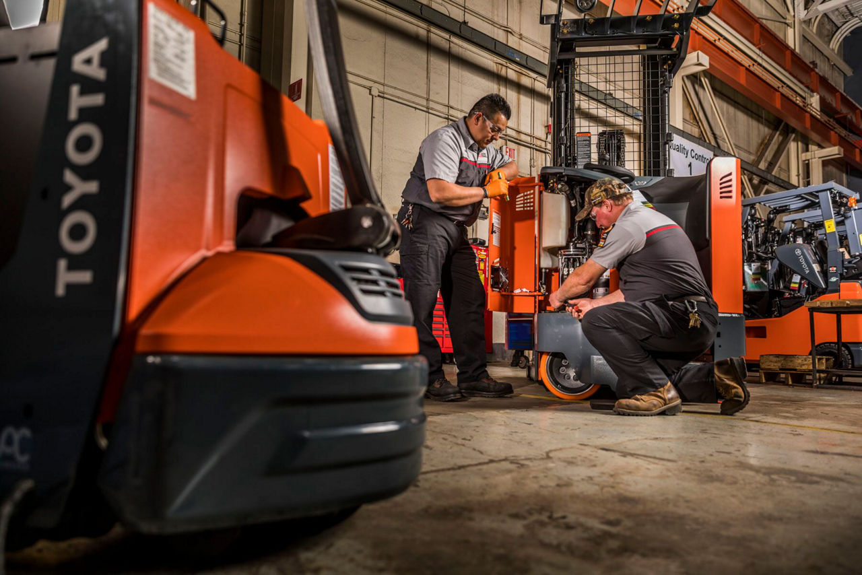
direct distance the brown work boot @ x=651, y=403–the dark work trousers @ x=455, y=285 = 1.15 meters
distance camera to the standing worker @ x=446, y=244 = 3.79 meters
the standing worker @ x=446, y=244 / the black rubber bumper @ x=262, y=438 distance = 2.32 meters
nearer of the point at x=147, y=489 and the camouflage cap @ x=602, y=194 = the point at x=147, y=489
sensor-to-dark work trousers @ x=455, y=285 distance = 3.93 meters
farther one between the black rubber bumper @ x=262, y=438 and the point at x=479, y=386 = the point at x=479, y=386
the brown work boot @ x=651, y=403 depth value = 3.48 meters
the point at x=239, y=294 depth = 1.60 meters
